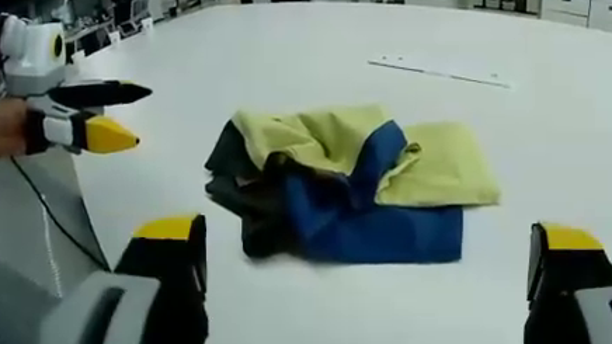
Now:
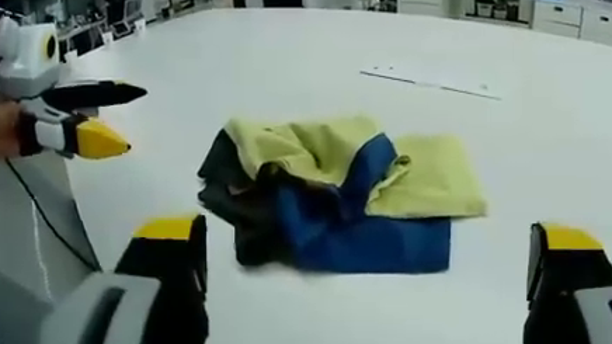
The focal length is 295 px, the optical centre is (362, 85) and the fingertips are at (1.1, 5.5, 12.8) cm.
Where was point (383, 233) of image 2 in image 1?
[394, 222]
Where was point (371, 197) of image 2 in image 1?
[381, 186]
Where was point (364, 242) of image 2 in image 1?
[374, 230]
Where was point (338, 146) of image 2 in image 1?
[347, 135]
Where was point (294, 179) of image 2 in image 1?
[302, 167]
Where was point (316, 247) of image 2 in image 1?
[326, 237]
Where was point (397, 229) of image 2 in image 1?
[408, 218]
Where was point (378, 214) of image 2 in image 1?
[388, 202]
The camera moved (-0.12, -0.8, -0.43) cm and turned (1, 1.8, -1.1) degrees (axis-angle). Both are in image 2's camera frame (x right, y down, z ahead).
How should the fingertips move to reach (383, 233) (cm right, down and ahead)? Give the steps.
Match in image 1: (394, 222)
Lens distortion: too large to triangulate
Estimated depth ≈ 24.4 cm
Right of the camera ≈ 1.9 cm
Down from the camera ≈ 13.5 cm
Offset = (right, down, depth) - fingertips = (1.9, 13.5, 24.4) - (1.1, 5.5, 12.8) = (0.8, 8.0, 11.6) cm
Would the fingertips close on that exact spot? no
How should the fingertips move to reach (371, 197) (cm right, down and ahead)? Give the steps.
Match in image 1: (381, 186)
Lens distortion: small
With the camera's turn undone = (381, 186) rotated by (-1, -1.8, 1.1) degrees = (370, 192)
Disparity in y = 192 - 197 = -5 px, too small to triangulate
Estimated depth ≈ 27.6 cm
Right of the camera ≈ 0.9 cm
Down from the camera ≈ 11.1 cm
Offset = (right, down, depth) - fingertips = (0.9, 11.1, 27.6) - (1.1, 5.5, 12.8) = (-0.2, 5.6, 14.8) cm
Would the fingertips close on that exact spot? no
